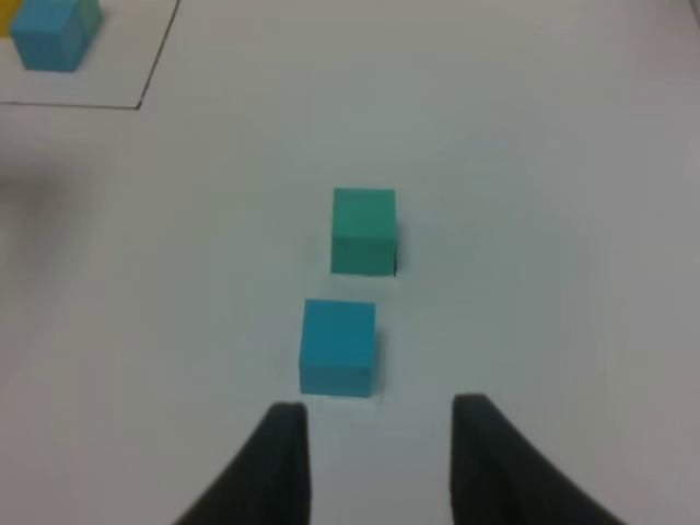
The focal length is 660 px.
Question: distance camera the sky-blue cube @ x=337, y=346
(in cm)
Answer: 36.5 cm

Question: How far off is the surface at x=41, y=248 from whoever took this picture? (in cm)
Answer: 44.0 cm

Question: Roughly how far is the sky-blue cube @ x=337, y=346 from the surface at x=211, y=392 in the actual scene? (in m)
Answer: 0.080 m

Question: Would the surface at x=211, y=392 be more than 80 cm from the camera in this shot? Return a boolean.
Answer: false

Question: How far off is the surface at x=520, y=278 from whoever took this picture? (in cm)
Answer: 44.8 cm

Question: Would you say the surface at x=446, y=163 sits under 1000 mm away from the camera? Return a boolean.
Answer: true

